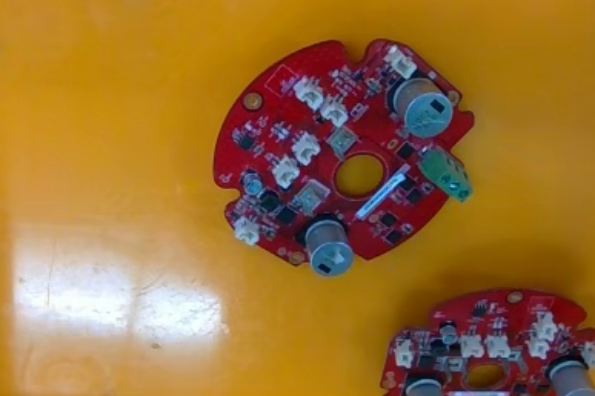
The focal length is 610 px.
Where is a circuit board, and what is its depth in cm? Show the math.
Position in the image: (283, 146)
Edges: (252, 245), (425, 61)
Size in the image = sqrt((425 - 252)^2 + (245 - 61)^2) = 253 px
Real size: about 9.1 cm
Distance from the camera = focal length * real size / size in the image = 610 * 9.1 / 253 = 21.9 cm
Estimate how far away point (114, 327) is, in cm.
25.6
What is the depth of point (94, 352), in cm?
26.1
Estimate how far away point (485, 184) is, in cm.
23.4
